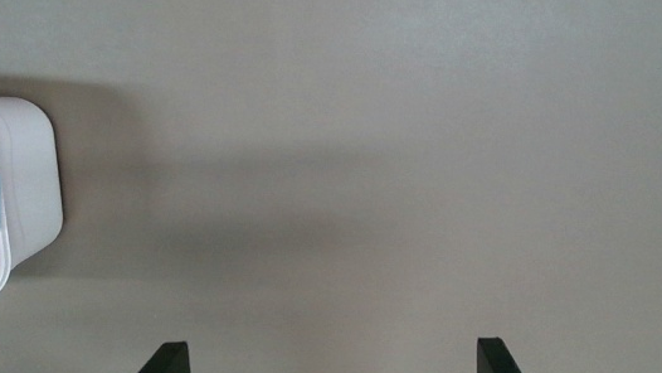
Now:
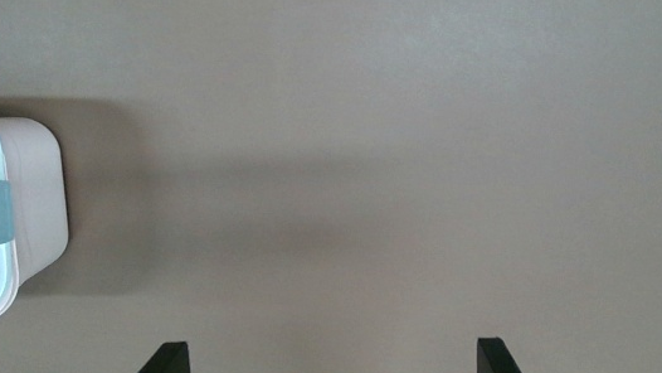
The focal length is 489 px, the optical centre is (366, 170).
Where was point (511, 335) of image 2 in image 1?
[511, 329]
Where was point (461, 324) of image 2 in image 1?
[461, 316]
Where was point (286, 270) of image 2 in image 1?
[285, 257]
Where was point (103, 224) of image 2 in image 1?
[99, 209]
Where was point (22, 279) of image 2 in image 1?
[14, 262]
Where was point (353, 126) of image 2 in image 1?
[354, 109]
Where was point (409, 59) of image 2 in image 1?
[413, 40]
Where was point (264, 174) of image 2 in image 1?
[264, 158]
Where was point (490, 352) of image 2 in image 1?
on the gripper
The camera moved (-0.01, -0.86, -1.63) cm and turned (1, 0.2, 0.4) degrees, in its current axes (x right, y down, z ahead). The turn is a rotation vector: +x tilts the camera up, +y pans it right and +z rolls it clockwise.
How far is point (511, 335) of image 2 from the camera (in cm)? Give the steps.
Match in image 1: (511, 329)
Lens distortion: small
With the camera's turn undone = (511, 329) rotated by (-1, -0.2, -0.4) degrees = (511, 337)
Disparity in y = 337 - 335 = 2 px, too small to triangulate
Depth by eye ≈ 65.5 cm
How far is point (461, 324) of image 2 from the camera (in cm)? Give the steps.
Match in image 1: (461, 316)
Lens distortion: small
With the camera's turn undone = (461, 316) rotated by (-1, -0.2, -0.4) degrees = (461, 325)
Disparity in y = 325 - 324 = 1 px, too small to triangulate
Depth by eye ≈ 65.5 cm
